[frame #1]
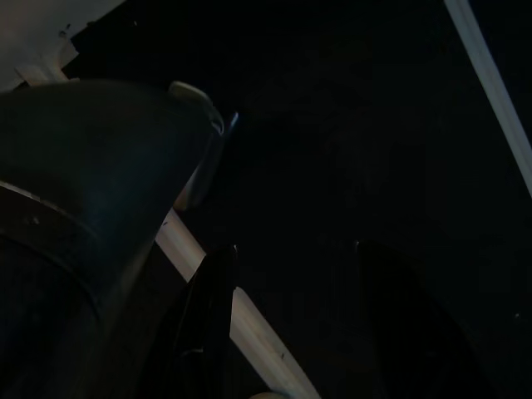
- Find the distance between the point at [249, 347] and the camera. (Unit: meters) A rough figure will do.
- Looks like 0.54 metres.
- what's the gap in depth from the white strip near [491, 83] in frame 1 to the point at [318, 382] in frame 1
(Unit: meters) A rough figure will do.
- I'd say 0.09 metres.
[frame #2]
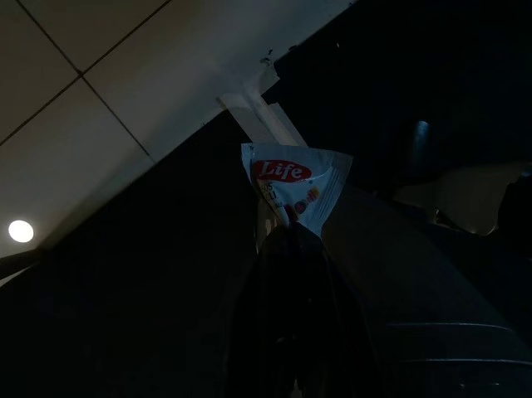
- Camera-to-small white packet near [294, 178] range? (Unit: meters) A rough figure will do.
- Around 0.12 metres.
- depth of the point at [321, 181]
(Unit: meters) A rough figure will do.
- The camera is 0.12 metres from the point at [321, 181].
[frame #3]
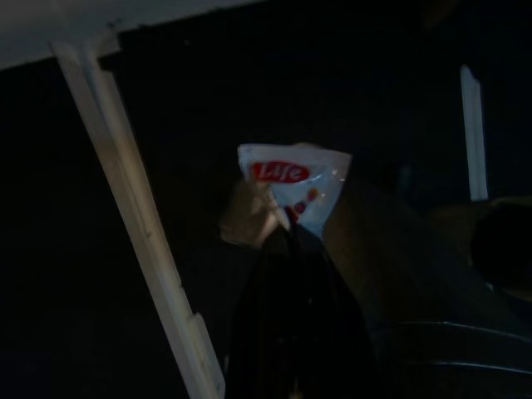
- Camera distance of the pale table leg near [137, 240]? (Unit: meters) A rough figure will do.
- 0.52 metres, roughly.
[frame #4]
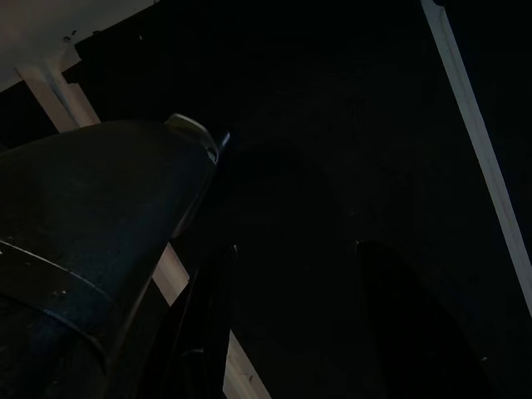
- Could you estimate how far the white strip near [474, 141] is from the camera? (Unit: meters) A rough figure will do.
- 0.48 metres, roughly.
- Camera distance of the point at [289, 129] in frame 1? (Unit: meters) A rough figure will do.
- 0.48 metres, roughly.
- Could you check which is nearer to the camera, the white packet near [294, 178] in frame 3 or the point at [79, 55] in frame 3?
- Looks like the white packet near [294, 178] in frame 3.
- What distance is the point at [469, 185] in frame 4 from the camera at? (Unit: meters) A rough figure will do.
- Looks like 0.52 metres.
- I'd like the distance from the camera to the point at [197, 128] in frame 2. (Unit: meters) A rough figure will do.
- Close to 0.53 metres.
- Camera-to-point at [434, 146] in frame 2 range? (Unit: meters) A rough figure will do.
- Roughly 0.54 metres from the viewpoint.
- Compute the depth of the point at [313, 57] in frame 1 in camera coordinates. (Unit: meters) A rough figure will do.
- Looks like 0.47 metres.
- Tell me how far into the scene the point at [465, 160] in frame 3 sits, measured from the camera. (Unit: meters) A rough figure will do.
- Maybe 0.55 metres.
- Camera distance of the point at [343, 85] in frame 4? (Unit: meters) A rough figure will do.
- Around 0.48 metres.
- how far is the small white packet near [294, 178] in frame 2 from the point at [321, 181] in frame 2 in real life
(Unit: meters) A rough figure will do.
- I'd say 0.01 metres.
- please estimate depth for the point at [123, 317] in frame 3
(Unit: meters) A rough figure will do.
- Looks like 0.53 metres.
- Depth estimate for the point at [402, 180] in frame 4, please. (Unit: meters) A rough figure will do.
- 0.50 metres.
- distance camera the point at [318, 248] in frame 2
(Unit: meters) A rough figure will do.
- It's about 0.08 metres away.
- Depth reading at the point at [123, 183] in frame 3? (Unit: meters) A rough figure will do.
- It's about 0.50 metres away.
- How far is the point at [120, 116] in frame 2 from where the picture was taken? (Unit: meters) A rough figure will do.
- It's 0.52 metres away.
